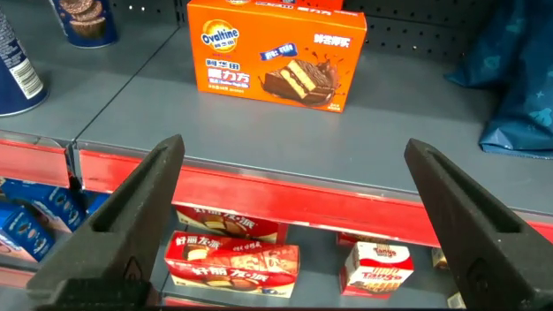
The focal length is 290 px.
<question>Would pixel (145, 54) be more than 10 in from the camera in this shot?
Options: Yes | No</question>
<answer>Yes</answer>
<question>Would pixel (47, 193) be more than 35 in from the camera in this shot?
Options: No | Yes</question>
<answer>No</answer>
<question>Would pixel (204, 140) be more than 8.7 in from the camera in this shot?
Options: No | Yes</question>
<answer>Yes</answer>
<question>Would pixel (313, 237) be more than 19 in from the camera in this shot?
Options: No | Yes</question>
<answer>Yes</answer>
